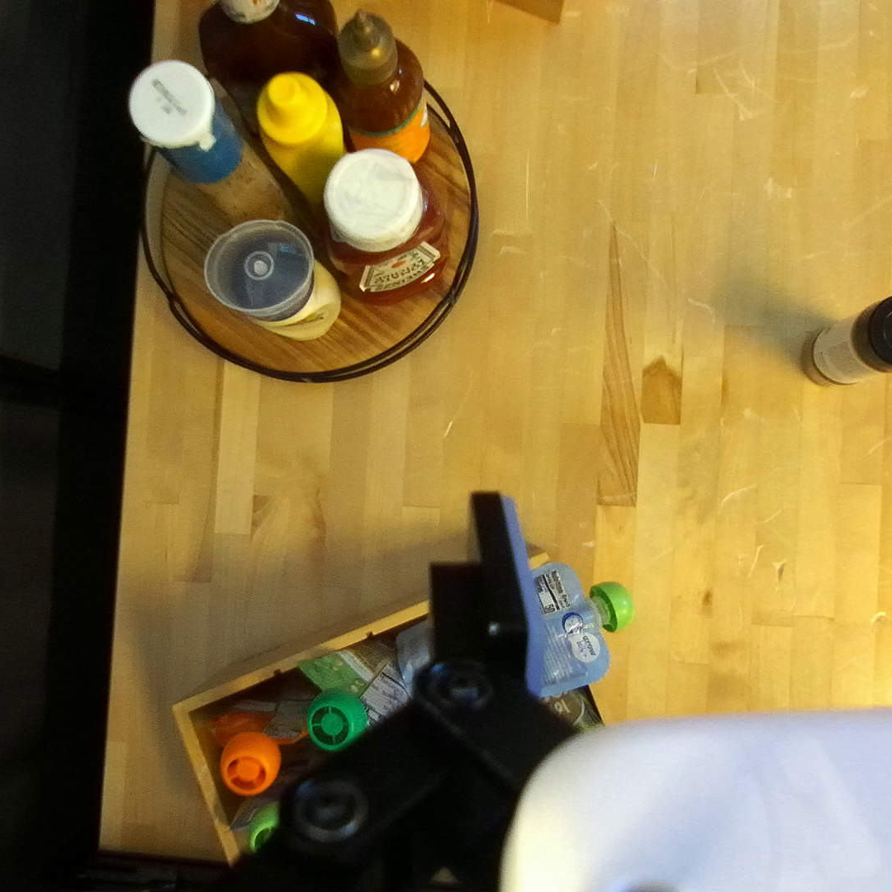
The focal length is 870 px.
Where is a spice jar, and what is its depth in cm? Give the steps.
Pixel: (882, 342)
Edges: (863, 309), (884, 372)
Size in pixels = sqrt((884 - 863)^2 + (372 - 309)^2) = 66 px
Actual size: about 3.9 cm
Depth = focal length * actual size / size in pixels = 870 * 3.9 / 66 = 51.4 cm
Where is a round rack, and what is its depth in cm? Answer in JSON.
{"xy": [376, 333], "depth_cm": 62.4}
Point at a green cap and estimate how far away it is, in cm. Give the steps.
Pixel: (337, 714)
Edges: (313, 740), (357, 697)
Size in pixels = sqrt((357 - 313)^2 + (740 - 697)^2) = 62 px
Actual size: about 3.5 cm
Depth = focal length * actual size / size in pixels = 870 * 3.5 / 62 = 49.1 cm
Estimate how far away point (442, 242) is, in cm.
59.3
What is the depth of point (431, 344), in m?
0.644
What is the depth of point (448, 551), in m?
0.639
